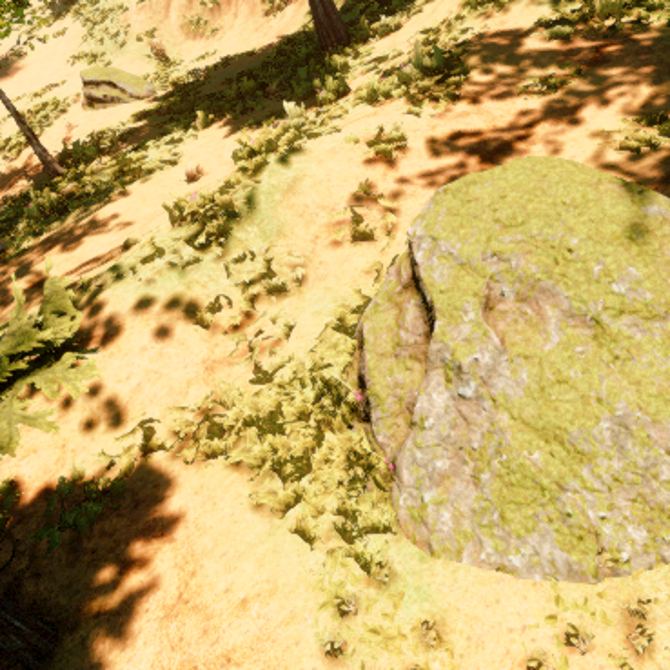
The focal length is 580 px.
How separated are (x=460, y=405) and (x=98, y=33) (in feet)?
68.8

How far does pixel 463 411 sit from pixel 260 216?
387cm

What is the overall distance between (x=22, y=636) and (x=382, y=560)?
2568 millimetres

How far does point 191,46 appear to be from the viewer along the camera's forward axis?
1860cm

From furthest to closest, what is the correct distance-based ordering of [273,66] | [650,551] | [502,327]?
1. [273,66]
2. [502,327]
3. [650,551]

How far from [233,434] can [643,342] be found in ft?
10.6

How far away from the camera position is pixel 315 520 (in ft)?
13.8

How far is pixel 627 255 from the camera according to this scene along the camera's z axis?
3.87m

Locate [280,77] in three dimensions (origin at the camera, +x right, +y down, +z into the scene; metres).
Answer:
(-1.18, -5.53, 12.56)

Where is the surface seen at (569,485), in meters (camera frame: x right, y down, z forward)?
(1.40, 0.91, 3.49)

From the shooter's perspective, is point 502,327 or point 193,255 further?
point 193,255

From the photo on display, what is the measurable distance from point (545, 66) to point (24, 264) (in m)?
8.21

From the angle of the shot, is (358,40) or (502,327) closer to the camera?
(502,327)

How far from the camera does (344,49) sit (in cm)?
1234

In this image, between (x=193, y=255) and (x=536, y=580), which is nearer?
(x=536, y=580)

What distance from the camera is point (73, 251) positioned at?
8720 millimetres

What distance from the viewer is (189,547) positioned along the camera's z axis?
4.42 meters

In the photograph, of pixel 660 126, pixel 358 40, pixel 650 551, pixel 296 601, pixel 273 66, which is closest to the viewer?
pixel 650 551

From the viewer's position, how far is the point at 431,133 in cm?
740

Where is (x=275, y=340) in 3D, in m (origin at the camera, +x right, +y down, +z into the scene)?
(-0.62, 0.06, 5.95)

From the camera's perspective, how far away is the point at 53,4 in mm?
23658

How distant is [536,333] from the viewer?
3953 mm

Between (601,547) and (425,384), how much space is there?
4.77ft
